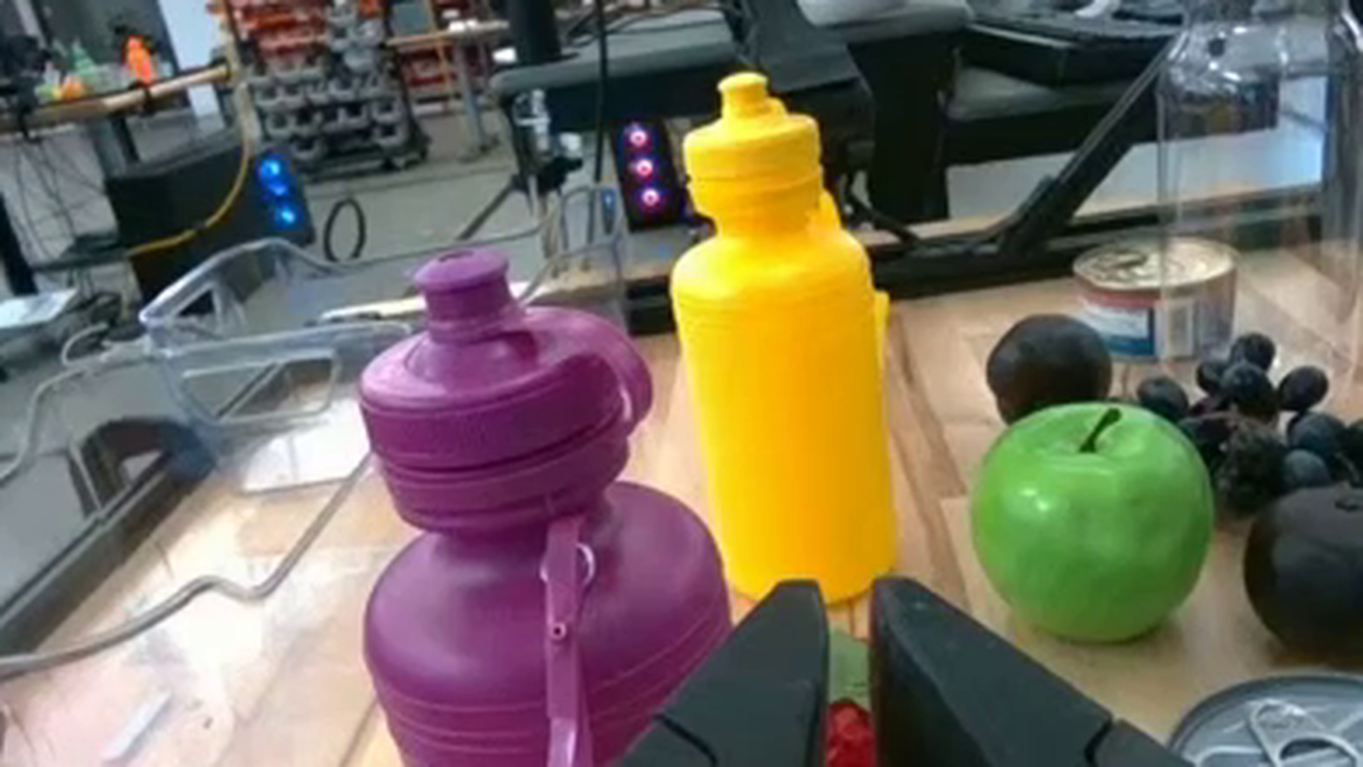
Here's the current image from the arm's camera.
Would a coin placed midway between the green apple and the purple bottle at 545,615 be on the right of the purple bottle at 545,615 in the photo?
Yes
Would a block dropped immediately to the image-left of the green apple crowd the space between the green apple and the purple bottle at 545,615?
Yes
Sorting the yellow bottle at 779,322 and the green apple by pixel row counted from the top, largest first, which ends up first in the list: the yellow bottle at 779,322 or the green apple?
The green apple
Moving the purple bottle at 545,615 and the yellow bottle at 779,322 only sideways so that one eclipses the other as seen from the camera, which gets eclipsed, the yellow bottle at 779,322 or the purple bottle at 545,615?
The yellow bottle
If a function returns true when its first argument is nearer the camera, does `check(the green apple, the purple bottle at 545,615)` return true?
No
